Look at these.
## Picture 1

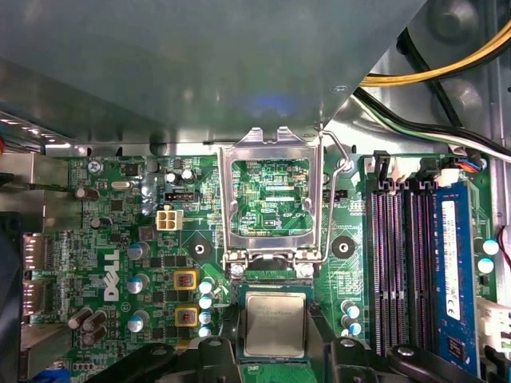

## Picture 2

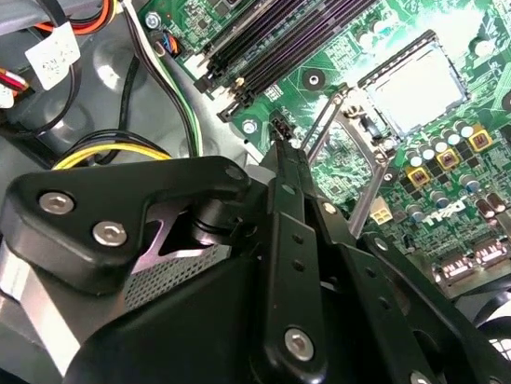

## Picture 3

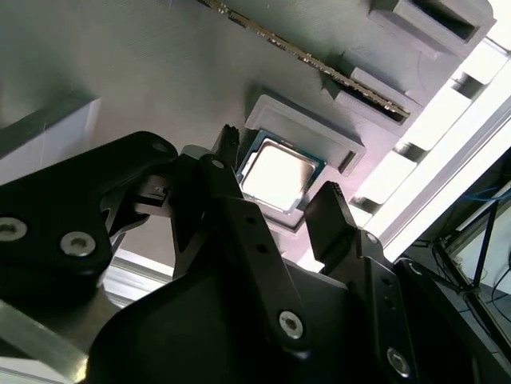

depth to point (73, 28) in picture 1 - 7 centimeters
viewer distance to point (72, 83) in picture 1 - 10 centimeters
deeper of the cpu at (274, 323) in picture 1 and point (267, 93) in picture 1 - the cpu at (274, 323) in picture 1
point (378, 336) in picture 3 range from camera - 7 centimeters
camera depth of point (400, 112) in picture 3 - 13 centimeters
